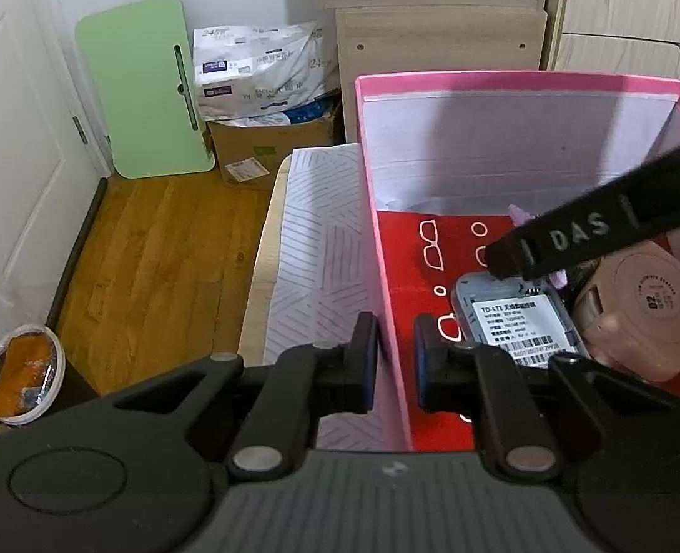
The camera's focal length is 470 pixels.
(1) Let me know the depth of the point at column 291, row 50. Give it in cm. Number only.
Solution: 102.1
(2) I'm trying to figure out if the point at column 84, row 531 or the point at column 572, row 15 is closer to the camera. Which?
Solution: point at column 84, row 531
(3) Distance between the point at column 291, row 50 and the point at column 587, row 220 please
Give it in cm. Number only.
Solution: 105.7
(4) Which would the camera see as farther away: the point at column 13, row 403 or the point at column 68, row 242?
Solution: point at column 68, row 242
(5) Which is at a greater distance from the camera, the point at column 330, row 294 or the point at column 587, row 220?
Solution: point at column 330, row 294
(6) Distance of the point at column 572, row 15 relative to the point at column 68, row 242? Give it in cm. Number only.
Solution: 144.7
